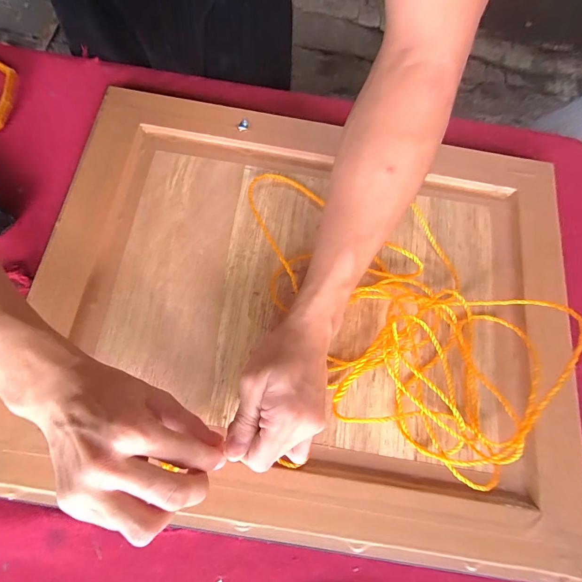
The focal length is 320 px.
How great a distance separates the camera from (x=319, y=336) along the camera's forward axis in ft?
0.808

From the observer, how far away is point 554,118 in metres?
0.588

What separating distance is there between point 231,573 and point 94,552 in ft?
0.366

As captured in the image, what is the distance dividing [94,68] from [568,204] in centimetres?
59.6

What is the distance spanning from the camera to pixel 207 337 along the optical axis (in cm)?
28.2

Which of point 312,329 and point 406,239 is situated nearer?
point 312,329

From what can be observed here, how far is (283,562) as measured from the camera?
9.59 inches

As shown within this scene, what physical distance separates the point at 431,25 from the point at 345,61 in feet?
5.497

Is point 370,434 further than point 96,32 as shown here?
No

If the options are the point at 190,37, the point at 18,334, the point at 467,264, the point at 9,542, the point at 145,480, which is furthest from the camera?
the point at 190,37

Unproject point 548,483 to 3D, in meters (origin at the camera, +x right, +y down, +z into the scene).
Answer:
(0.211, 0.161, 0.269)

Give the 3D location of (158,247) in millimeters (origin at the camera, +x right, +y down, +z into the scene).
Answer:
(-133, -42, 307)

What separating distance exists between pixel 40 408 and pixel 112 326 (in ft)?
0.329

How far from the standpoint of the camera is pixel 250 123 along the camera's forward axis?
358 mm

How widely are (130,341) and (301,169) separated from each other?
0.826 ft

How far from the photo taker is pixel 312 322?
0.803 feet

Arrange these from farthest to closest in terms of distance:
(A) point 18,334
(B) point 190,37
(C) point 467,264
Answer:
(B) point 190,37
(C) point 467,264
(A) point 18,334

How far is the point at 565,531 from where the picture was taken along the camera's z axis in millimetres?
258

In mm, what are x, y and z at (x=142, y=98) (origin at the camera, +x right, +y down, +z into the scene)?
(-165, -208, 351)

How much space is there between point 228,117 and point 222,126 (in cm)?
1.3

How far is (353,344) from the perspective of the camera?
0.300 meters

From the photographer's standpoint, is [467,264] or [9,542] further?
[467,264]

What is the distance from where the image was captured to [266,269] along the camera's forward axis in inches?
12.38
